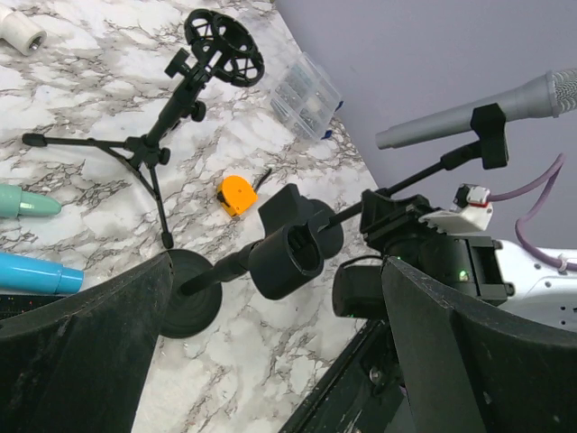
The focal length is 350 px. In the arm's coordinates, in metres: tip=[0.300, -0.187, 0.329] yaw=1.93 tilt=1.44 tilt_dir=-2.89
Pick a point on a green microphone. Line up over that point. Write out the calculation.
Green microphone: pixel (16, 202)
Spot straight below the gripper: (95, 357)
Offset right in the image: about -0.112 m
Offset up in the image: about 0.126 m
Image right, in the arm's axes = (cos(yaw), sin(yaw)) = (cos(1.93), sin(1.93)) = (-0.352, 0.936)
Image up, in the arm's axes = (-sin(yaw), cos(yaw)) = (-0.936, -0.352)
Move = offset right * image right + offset up * image up = -0.112 * (-0.352, 0.936) + 0.126 * (-0.936, -0.352) = (-0.079, -0.149) m
Target = tip + move = (0.300, -0.187) + (-0.079, -0.149) = (0.221, -0.336) m
Distance to move = sqrt((-0.079)^2 + (-0.149)^2) = 0.169 m
Lined up to begin with (within 0.02 m)? 0.169 >= 0.02, so no
